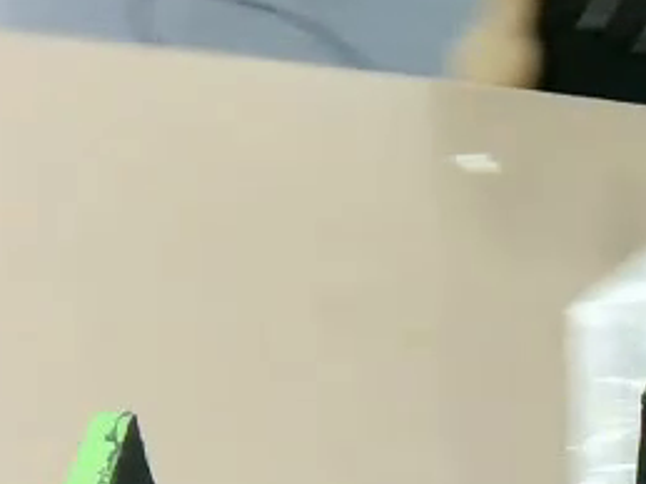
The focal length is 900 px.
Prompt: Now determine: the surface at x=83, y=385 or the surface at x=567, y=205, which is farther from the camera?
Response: That would be the surface at x=567, y=205.

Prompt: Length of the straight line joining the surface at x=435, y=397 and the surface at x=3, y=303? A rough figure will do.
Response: approx 26 cm

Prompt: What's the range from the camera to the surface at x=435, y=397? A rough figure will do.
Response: Around 54 cm.

